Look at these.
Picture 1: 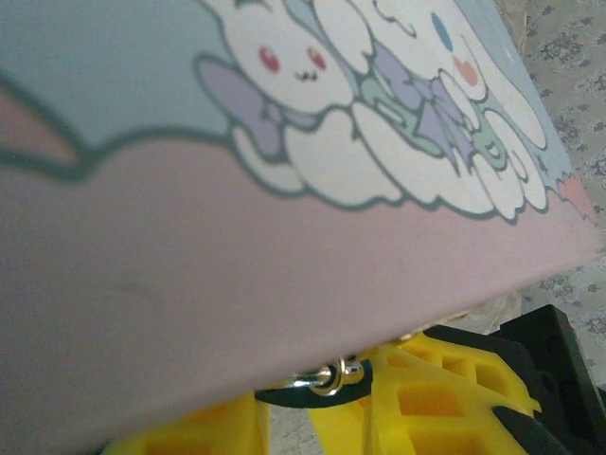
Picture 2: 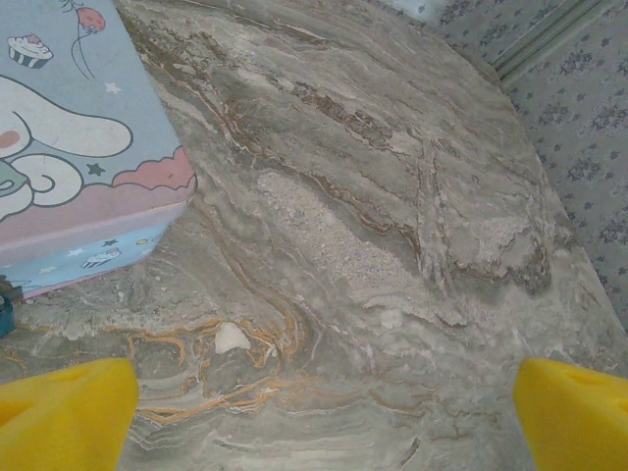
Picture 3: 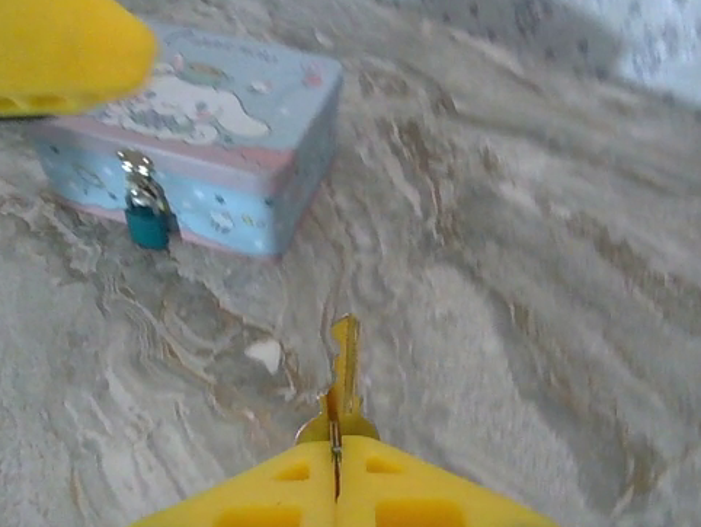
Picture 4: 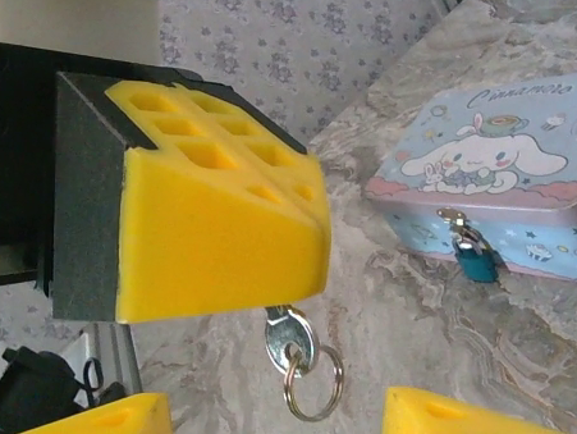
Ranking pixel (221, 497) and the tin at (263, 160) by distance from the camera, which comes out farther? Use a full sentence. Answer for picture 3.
Of pixel (221, 497) and the tin at (263, 160), the one sitting further away is the tin at (263, 160).
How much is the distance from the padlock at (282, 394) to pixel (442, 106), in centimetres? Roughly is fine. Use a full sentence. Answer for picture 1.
The padlock at (282, 394) and pixel (442, 106) are 7 cm apart.
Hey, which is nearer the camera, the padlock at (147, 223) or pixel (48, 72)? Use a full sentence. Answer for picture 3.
The nearer to the camera, of the padlock at (147, 223) and pixel (48, 72), is pixel (48, 72).
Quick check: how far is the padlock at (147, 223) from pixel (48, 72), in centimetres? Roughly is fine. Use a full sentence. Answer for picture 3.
Measured in 3D, the distance from the padlock at (147, 223) to pixel (48, 72) is 22 cm.
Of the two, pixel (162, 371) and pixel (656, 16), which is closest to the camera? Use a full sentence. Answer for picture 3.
Depth-wise, of pixel (162, 371) and pixel (656, 16), the nearer is pixel (162, 371).
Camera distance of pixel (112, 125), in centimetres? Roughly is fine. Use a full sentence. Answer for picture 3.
The distance between the lens and pixel (112, 125) is 32 cm.
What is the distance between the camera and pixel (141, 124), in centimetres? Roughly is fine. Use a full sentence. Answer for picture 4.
From where the picture was taken, pixel (141, 124) is about 10 cm away.
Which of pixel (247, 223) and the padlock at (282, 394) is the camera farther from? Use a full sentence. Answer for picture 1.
Given pixel (247, 223) and the padlock at (282, 394), the farther one from the lens is the padlock at (282, 394).
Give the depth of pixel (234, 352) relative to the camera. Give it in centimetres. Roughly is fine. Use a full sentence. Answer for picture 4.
From the lens, pixel (234, 352) is about 50 cm away.
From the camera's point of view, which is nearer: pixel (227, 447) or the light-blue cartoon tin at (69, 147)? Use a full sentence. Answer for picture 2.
Of the two, pixel (227, 447) and the light-blue cartoon tin at (69, 147), the one nearest the camera is the light-blue cartoon tin at (69, 147).
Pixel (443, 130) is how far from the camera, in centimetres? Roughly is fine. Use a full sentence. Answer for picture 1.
Along the camera's viewing axis, pixel (443, 130) is 7 cm out.
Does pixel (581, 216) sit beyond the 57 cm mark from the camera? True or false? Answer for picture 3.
False
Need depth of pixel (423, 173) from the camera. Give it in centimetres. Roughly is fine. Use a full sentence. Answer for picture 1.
In camera coordinates, pixel (423, 173) has a depth of 7 cm.
